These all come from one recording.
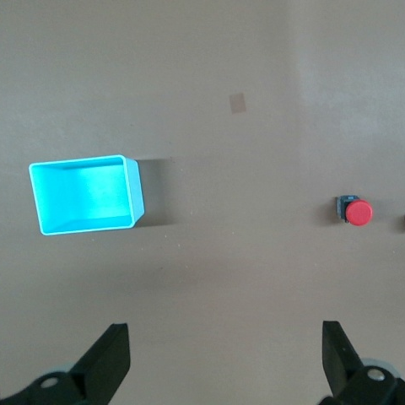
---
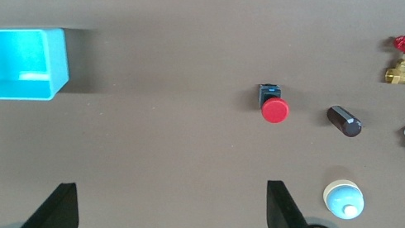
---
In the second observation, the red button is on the right.
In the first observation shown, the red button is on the right.
